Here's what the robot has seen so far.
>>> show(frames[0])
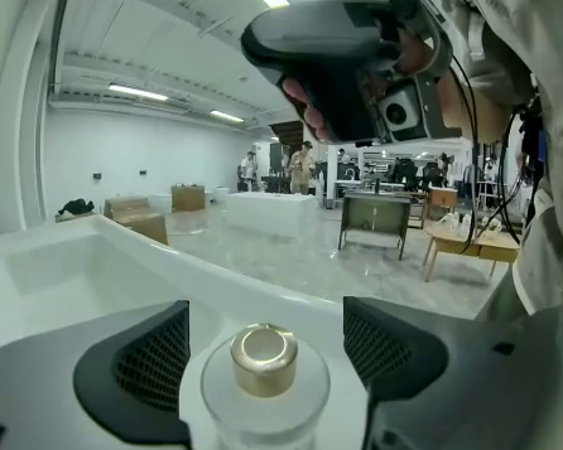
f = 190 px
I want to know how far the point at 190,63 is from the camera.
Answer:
roughly 8 feet
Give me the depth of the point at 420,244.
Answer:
roughly 8 feet
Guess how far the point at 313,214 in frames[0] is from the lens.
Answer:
roughly 11 feet
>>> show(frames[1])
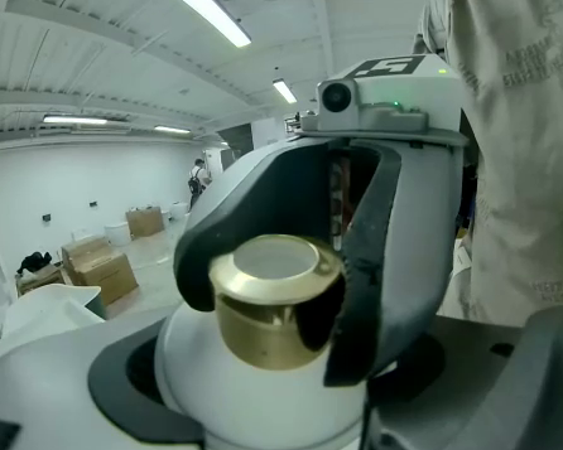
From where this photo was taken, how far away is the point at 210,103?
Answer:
roughly 13 feet
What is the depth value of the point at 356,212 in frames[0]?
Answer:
roughly 8 feet
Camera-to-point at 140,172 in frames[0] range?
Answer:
roughly 13 feet
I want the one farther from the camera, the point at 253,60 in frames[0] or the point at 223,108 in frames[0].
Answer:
the point at 223,108 in frames[0]
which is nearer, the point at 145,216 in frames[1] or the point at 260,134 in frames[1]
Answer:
the point at 145,216 in frames[1]
